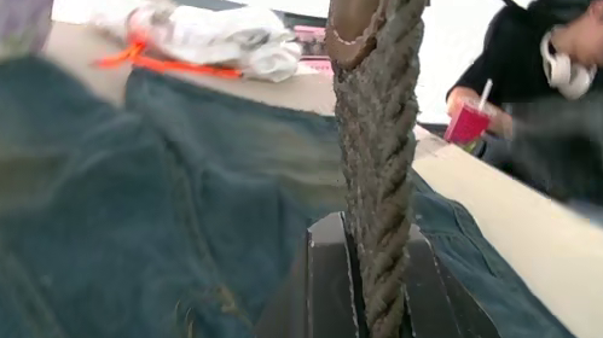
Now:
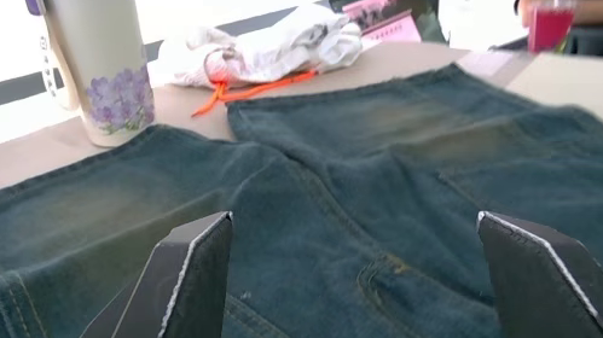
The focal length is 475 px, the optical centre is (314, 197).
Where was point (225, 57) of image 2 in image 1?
[154, 20]
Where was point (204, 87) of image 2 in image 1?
[118, 40]
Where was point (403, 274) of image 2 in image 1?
[228, 314]
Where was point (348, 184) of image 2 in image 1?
[217, 197]
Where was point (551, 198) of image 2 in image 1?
hidden
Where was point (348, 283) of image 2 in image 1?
[166, 304]
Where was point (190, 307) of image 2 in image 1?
on the gripper
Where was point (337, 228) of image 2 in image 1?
[183, 240]
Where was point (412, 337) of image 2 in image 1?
out of view
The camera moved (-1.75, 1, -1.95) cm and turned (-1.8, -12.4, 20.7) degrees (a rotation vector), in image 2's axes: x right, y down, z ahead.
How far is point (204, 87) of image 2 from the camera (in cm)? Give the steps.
In image 1: (118, 40)
Lens distortion: small
Corrected for the turn = (118, 40) rotated by (1.8, 12.4, -20.7) degrees = (185, 93)
Parallax in x = 185 − 204 = -19 px
Pixels from centre = 185 − 314 = -129 px
Depth = (focal length × move right − pixels from centre × move ahead) ÷ parallax = (475 × (-1.75) − (-129) × (-1.95)) ÷ (-19) = (-831.25 − 251.55) ÷ (-19) = -1082.8 ÷ (-19) = 57.0 cm
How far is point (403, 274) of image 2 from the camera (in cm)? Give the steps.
In image 1: (228, 314)
Lens distortion: small
Corrected for the turn = (228, 314) rotated by (1.8, 12.4, -20.7) degrees = (373, 302)
Parallax in x = 373 − 403 = -30 px
Pixels from centre = 373 − 314 = 59 px
Depth = (focal length × move right − pixels from centre × move ahead) ÷ parallax = (475 × (-1.75) − 59 × (-1.95)) ÷ (-30) = (-831.25 − (-115.05)) ÷ (-30) = -716.2 ÷ (-30) = 23.9 cm
